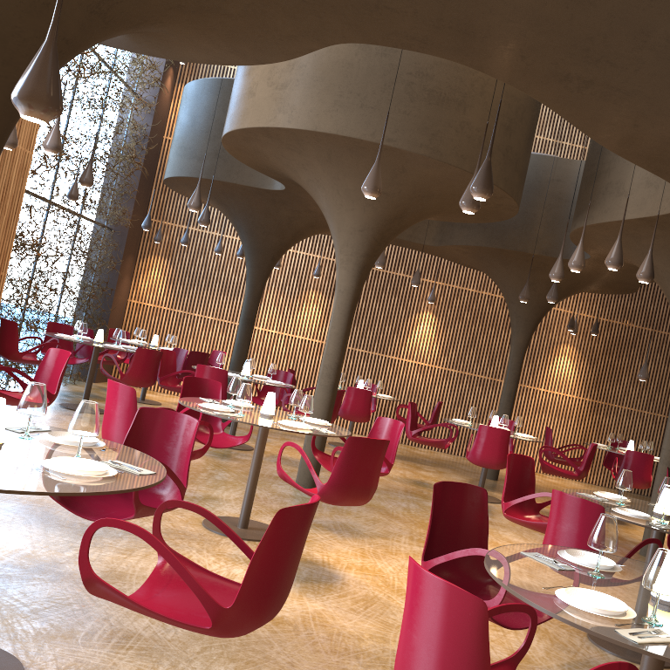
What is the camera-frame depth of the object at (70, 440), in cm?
420.0
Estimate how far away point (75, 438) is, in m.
4.19
